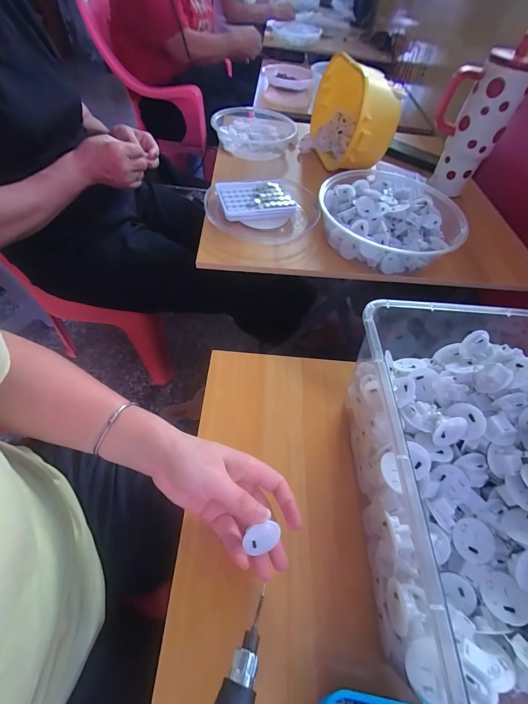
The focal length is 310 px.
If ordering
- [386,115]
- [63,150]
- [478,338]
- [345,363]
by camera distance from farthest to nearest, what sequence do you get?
[386,115], [63,150], [345,363], [478,338]

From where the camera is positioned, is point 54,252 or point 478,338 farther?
point 54,252

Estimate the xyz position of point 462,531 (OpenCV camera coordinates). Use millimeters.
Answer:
(175, 157, 269)

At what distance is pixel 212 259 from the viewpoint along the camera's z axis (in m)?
0.48

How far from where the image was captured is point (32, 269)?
641mm

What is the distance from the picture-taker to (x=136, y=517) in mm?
377

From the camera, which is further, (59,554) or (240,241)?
(240,241)

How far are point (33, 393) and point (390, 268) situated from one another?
1.684 ft

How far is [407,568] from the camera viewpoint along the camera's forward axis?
0.25m

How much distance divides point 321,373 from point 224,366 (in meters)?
0.13

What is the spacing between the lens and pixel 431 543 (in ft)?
0.83

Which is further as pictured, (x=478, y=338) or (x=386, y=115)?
(x=386, y=115)

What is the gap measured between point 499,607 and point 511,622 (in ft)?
0.03

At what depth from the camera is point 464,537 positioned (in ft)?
0.87

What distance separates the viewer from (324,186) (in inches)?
21.94

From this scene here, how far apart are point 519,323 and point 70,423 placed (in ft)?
1.66

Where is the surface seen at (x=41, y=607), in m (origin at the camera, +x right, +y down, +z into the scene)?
(-0.169, 0.194, 0.232)

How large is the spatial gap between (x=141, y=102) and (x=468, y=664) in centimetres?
185.6

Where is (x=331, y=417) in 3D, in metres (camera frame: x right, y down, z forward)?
(0.083, 0.080, 0.375)

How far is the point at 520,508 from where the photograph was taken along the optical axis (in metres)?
0.27

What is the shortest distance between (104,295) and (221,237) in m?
0.32

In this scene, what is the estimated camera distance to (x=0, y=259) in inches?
26.13

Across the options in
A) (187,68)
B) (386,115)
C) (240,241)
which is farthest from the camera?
(187,68)
